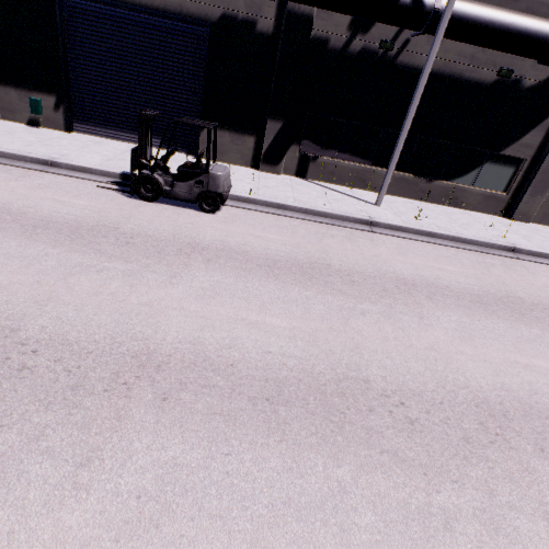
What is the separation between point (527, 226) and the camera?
15138 mm

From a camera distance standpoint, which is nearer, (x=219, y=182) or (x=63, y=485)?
(x=63, y=485)

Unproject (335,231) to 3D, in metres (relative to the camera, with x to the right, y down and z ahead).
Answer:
(1.83, -1.26, 10.65)

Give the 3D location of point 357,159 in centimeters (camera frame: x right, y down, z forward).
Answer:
(336, -464, 1452)

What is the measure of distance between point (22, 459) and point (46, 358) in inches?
54.6

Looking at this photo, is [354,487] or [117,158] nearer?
[354,487]

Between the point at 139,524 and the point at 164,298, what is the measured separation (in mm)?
3549

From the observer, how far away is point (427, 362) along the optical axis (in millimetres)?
5925

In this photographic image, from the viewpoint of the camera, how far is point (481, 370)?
6.02 metres

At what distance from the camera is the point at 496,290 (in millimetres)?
9162

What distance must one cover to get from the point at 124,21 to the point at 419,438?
15.1m

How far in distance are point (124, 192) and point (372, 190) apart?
9.88 m

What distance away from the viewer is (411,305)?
298 inches

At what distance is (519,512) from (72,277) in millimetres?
7026

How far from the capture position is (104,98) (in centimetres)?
1337

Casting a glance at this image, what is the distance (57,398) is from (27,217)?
211 inches

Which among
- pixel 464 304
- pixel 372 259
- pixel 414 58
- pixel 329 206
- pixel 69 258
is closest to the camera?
pixel 69 258

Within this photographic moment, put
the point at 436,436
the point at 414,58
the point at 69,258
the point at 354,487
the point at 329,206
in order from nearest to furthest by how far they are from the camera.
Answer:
the point at 354,487
the point at 436,436
the point at 69,258
the point at 329,206
the point at 414,58

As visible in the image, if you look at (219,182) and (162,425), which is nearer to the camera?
(162,425)

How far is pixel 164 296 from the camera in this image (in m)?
6.03

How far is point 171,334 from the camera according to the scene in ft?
17.1

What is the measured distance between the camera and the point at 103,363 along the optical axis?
4474 millimetres

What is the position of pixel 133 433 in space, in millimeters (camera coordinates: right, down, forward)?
(-1544, 1737, 3719)
